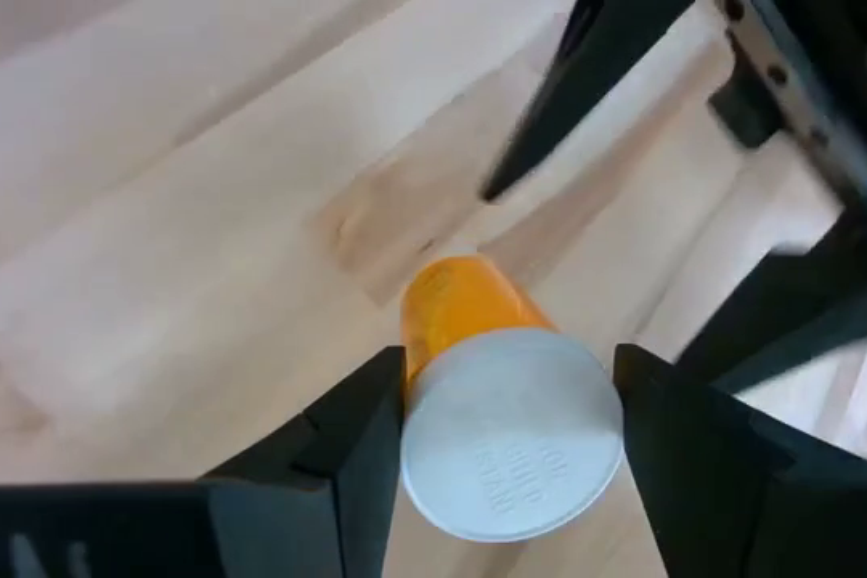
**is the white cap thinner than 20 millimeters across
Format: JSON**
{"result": false}

